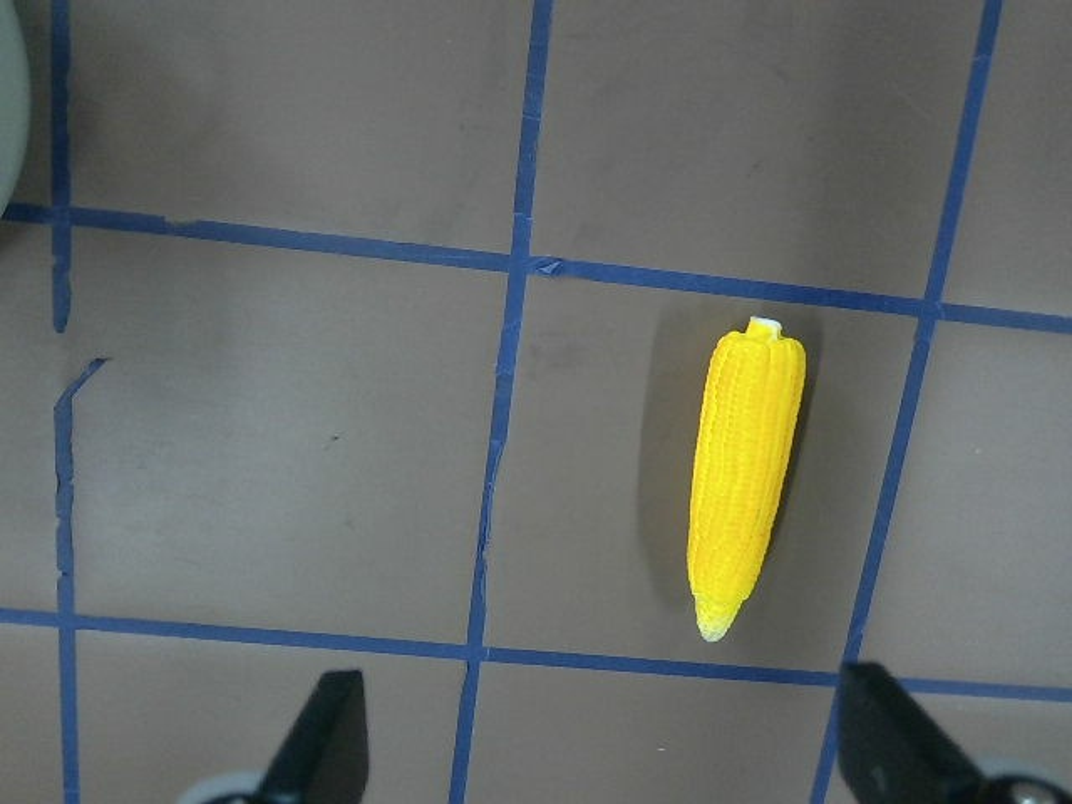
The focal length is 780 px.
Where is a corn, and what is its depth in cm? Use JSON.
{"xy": [754, 386], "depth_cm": 40.6}
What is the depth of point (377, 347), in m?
0.436
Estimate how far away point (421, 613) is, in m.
0.474
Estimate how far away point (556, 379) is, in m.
0.445
